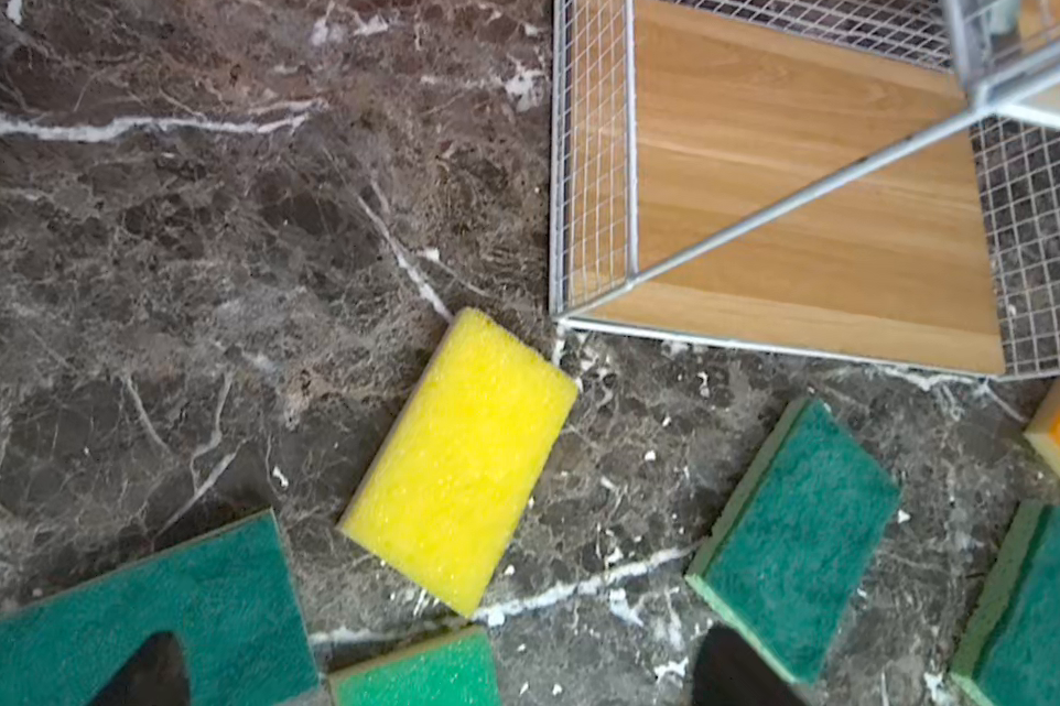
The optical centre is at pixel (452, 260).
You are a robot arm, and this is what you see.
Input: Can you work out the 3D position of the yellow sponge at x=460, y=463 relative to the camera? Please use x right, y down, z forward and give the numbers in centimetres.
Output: (1.2, 9.4, 34.4)
